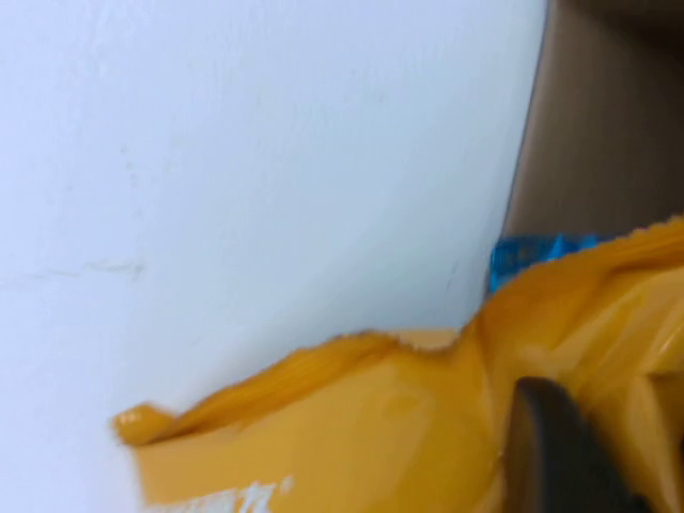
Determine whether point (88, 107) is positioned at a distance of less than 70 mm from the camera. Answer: no
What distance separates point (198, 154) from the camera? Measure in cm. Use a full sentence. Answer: The distance from the camera to point (198, 154) is 18.0 cm.
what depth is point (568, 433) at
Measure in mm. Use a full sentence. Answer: In camera coordinates, point (568, 433) has a depth of 90 mm.
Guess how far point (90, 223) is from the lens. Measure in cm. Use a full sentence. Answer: The range from the camera to point (90, 223) is 17.0 cm.
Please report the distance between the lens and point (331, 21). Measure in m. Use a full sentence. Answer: The z-distance from the camera to point (331, 21) is 0.195 m.
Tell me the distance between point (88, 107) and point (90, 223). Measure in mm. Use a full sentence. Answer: In the real scene, point (88, 107) and point (90, 223) are separated by 30 mm, point to point.
